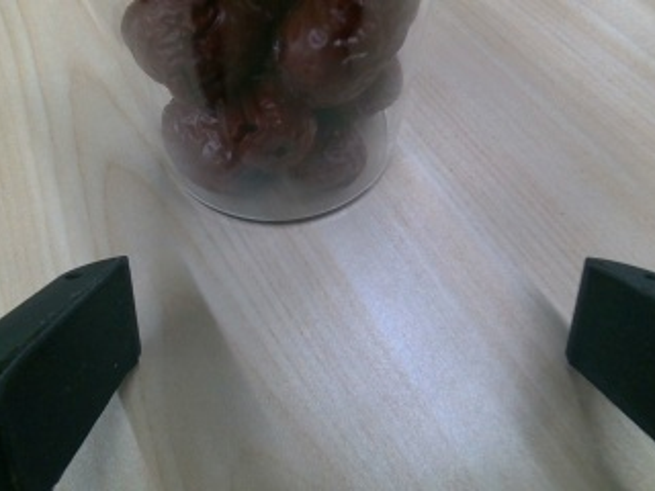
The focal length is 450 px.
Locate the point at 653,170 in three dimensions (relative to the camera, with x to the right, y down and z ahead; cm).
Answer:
(8.7, -2.0, 12.1)

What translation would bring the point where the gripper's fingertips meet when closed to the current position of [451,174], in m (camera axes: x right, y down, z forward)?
(0.028, -0.025, 0.006)

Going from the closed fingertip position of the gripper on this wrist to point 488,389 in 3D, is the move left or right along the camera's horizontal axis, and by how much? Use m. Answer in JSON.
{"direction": "right", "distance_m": 0.028}

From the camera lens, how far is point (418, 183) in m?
0.117

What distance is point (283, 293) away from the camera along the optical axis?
0.102 metres

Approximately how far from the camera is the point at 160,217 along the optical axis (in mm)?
110

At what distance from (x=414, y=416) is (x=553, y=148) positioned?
8.3 centimetres

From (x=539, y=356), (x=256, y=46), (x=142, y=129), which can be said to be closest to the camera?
(x=256, y=46)

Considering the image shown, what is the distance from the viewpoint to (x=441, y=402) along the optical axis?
9.2 centimetres

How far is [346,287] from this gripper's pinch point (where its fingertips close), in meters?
0.010

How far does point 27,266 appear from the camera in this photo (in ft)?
0.336

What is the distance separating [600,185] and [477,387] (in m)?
0.066

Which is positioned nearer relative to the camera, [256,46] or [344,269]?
[256,46]

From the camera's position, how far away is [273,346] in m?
0.096

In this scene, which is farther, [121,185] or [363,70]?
[121,185]

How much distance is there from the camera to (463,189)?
11.6 centimetres

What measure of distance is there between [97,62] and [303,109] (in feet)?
0.292

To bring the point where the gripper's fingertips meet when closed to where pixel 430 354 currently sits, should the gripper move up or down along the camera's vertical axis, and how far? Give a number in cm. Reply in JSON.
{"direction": "down", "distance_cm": 1.7}

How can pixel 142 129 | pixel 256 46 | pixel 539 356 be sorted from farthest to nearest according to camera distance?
pixel 142 129, pixel 539 356, pixel 256 46

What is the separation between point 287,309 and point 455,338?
3.7cm

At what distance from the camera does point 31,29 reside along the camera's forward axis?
140mm

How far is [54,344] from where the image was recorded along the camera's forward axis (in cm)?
5.9

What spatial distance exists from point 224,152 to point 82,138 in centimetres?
5.6

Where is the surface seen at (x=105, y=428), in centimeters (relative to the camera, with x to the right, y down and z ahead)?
(-4.5, 3.7, 8.7)

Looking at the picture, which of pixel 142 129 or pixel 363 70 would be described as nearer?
pixel 363 70

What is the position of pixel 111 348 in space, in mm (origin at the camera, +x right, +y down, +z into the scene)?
(-36, 17, 73)

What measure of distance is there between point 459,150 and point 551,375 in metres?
0.061
